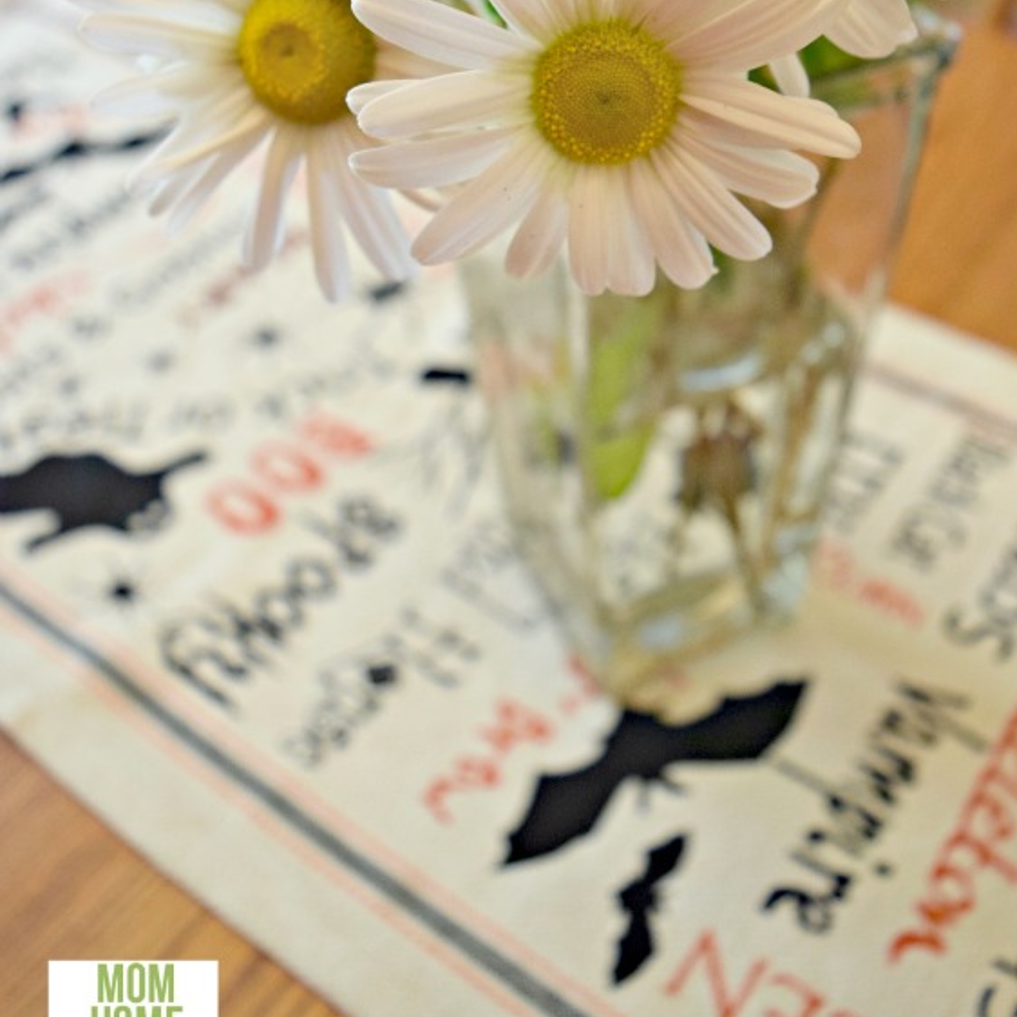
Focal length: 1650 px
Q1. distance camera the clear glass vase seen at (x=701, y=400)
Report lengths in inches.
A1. 15.2

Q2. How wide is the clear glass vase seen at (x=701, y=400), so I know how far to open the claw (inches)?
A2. 4.1

